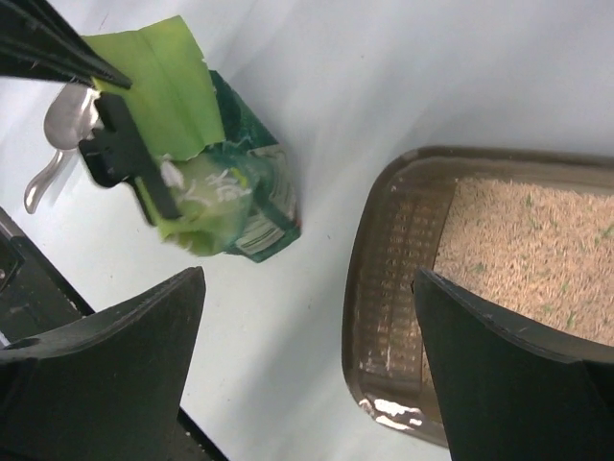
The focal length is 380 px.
Give the black clip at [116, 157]'s coordinates in the camera frame, in meters, with axes x right, y down, z forward.
=> -0.128, -0.049, 0.244
